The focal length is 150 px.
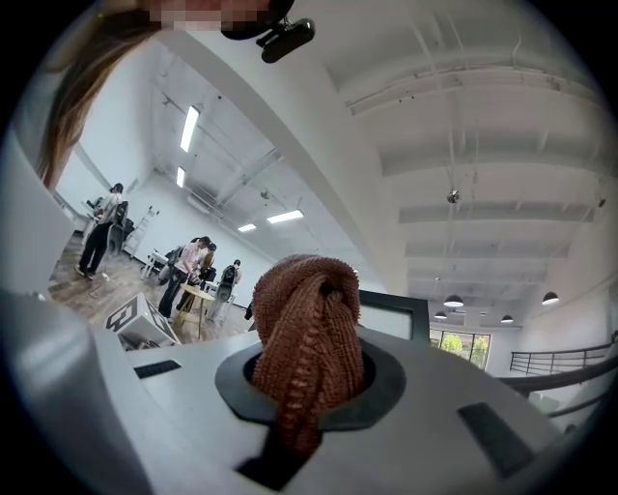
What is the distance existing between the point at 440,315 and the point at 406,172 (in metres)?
6.350

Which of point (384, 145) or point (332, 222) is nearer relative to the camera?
point (384, 145)

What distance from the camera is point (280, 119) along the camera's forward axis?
2.770 ft

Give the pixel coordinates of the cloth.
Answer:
[314, 334]

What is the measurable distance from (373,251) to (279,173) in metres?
2.844

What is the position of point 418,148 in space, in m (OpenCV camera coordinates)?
(1.672, -1.598, 1.735)

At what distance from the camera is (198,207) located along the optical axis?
4.972m

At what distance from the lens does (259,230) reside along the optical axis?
262.18 inches

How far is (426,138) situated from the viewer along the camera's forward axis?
5.053 feet

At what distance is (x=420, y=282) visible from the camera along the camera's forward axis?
5.134 metres

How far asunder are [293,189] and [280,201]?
0.790m

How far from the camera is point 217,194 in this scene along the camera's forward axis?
486.6cm

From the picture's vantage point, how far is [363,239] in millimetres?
1867

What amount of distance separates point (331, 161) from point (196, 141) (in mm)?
4082

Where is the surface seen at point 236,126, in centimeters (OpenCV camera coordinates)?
(-155.2, -250.2, 224.3)

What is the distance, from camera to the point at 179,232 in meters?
4.711

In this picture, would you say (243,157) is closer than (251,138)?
No

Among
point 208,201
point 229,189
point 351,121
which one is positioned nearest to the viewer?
point 351,121
